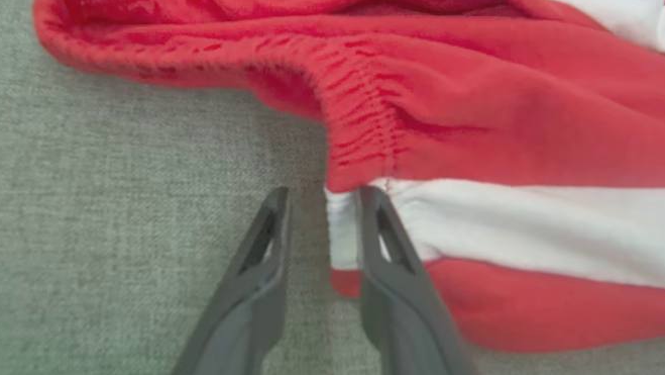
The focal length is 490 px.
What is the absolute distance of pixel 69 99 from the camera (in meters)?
0.119

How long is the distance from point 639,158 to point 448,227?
53mm

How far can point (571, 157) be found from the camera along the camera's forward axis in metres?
0.121

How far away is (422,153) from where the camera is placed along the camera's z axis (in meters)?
0.115

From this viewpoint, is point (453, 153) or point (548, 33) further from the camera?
point (548, 33)

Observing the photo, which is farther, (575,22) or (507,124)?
(575,22)

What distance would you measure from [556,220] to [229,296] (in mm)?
77

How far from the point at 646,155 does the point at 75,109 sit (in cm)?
14.2

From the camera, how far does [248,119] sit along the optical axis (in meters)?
0.136

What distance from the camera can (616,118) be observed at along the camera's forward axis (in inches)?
4.78

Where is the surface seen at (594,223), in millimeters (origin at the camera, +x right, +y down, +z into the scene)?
(61, 8, 114)

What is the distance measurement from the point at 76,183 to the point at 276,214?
50 mm

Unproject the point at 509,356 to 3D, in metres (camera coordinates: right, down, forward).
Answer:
(0.047, 0.045, 0.132)

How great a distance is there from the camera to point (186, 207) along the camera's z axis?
117 mm

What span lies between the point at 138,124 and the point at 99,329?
5.1cm

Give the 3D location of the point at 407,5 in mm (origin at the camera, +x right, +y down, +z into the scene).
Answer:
(22, -55, 148)

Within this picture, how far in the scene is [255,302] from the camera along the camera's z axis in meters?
0.079

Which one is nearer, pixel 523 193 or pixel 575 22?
pixel 523 193

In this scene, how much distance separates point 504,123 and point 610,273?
1.70 inches

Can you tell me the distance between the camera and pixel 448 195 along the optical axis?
113 mm

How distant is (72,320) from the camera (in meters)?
0.098
